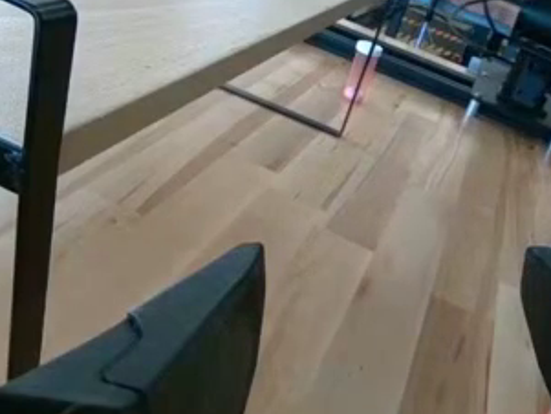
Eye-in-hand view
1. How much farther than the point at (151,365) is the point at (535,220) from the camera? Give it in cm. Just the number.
43.2
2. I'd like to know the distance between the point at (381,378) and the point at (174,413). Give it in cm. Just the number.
26.2
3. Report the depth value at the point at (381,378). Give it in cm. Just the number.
31.0
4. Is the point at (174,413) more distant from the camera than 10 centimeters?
Nope.
